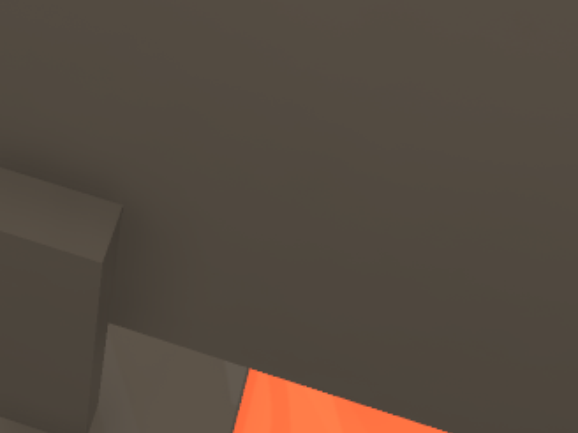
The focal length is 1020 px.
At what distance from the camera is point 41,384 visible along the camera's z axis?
524 mm

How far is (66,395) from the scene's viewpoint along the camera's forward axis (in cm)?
52.9

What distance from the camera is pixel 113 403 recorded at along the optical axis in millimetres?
622

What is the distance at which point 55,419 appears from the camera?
57.6cm

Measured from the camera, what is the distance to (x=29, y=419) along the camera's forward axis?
1.943ft
